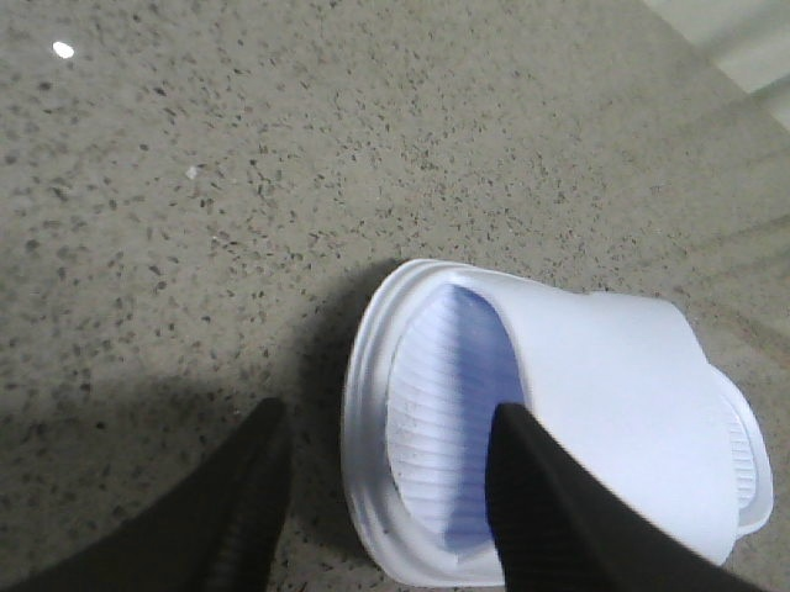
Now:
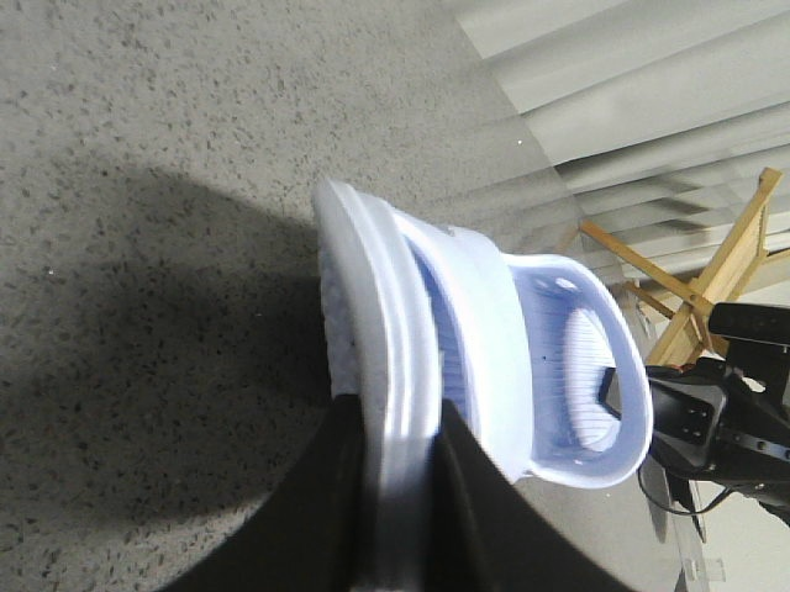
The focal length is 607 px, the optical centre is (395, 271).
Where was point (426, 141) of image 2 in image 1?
[691, 193]
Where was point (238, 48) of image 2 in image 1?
[505, 148]
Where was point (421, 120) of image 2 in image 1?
[683, 173]
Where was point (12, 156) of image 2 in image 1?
[357, 270]
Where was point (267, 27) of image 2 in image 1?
[526, 123]
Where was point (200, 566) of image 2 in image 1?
on the gripper
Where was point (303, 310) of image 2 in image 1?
hidden
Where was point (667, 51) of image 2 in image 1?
out of view
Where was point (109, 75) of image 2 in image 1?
[413, 195]
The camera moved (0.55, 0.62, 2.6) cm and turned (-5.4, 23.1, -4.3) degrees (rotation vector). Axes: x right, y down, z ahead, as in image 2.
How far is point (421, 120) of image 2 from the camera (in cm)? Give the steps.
Match in image 1: (683, 173)
Lens distortion: small
Without the rotation = (683, 173) rotated by (5.4, -23.1, 4.3) degrees = (430, 137)
Parallax in y = 137 - 120 = 17 px
Pixels from centre = 137 - 271 = -134 px
Depth = (focal length × move down - pixels from centre × move ahead) / parallax = (607 × 0.62 - (-134) × 2.6) / 17 = (376.34 - (-348.4)) / 17 = 724.74 / 17 = 42.6 cm
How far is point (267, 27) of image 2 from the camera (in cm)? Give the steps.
Match in image 1: (526, 123)
Lens distortion: small
Without the rotation = (526, 123) rotated by (5.4, -23.1, 4.3) degrees = (291, 63)
Parallax in y = 63 - 27 = 36 px
Pixels from centre = 63 - 271 = -208 px
Depth = (focal length × move down - pixels from centre × move ahead) / parallax = (607 × 0.62 - (-208) × 2.6) / 36 = (376.34 - (-540.8)) / 36 = 917.14 / 36 = 25.5 cm
